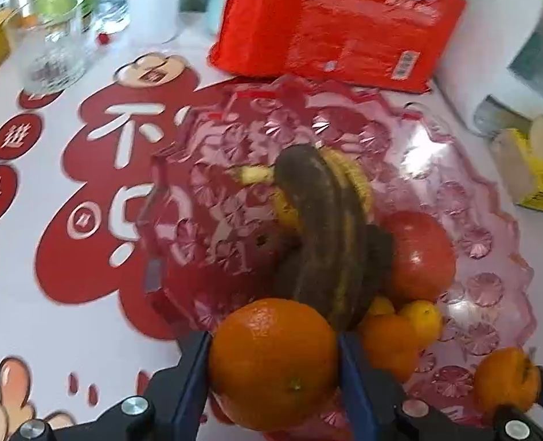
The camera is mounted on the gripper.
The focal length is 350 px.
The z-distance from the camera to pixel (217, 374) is 9.7 cm.
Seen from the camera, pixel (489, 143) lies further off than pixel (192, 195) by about 21.8 cm.
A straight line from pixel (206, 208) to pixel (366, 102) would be 16.3 cm long.
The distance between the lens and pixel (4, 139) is 25.7 cm.
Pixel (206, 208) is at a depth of 21.7 cm.
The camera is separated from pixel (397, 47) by 35.4 cm.
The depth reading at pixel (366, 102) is 27.9 cm.
